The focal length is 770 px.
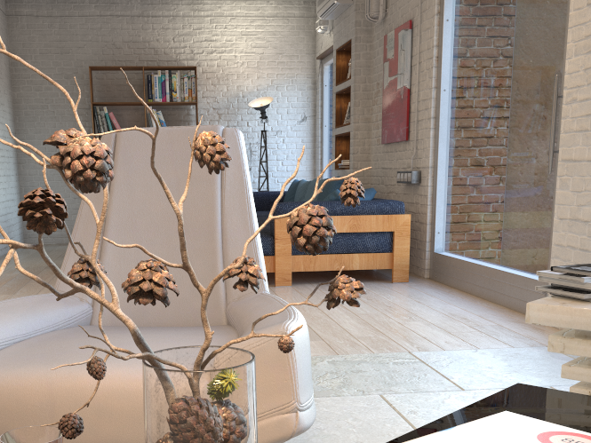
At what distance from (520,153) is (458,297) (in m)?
1.05

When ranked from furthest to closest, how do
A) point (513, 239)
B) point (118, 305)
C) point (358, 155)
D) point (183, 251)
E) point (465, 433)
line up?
1. point (358, 155)
2. point (513, 239)
3. point (465, 433)
4. point (118, 305)
5. point (183, 251)

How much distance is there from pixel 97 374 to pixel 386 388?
8.31 feet

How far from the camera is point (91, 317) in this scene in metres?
2.31

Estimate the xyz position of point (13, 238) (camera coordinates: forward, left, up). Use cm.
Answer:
(943, 345, -20)

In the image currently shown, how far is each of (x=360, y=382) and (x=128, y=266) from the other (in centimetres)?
126

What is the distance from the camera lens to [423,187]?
21.3ft

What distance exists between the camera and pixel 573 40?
4278 millimetres

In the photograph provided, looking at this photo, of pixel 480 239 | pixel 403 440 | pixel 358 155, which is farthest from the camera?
pixel 358 155

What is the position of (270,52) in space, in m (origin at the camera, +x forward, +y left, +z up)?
(10.63, 0.34, 2.15)

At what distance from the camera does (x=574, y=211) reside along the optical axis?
4184mm

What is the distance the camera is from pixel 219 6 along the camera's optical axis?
10482 mm

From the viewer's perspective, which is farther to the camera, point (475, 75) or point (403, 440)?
point (475, 75)

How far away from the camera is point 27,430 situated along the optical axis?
3.64ft

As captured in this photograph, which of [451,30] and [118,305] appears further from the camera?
[451,30]

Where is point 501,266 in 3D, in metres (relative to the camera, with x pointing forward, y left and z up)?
(5.24, -1.36, -0.31)

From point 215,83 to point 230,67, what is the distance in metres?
0.29

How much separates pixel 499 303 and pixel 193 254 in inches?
128

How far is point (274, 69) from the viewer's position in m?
10.6

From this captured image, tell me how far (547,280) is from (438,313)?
259 centimetres

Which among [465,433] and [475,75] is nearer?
[465,433]

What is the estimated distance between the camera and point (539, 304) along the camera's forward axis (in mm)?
2104

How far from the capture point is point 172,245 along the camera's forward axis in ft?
7.71
